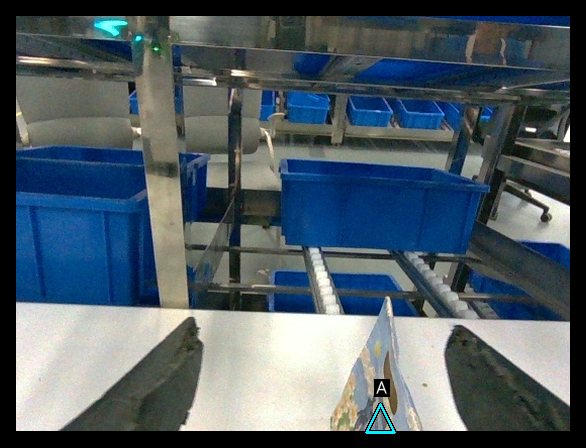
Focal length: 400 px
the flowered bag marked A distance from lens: 28 cm
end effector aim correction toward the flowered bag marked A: 5 cm right, 18 cm down
